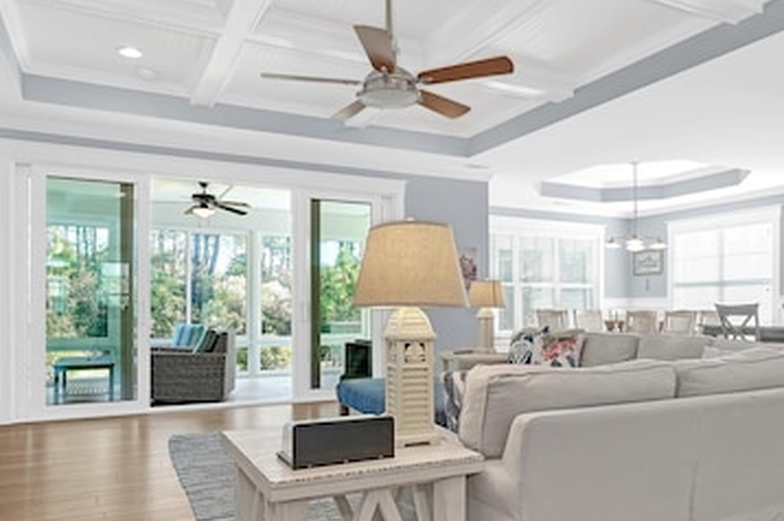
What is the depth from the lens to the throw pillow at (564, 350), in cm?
466.8
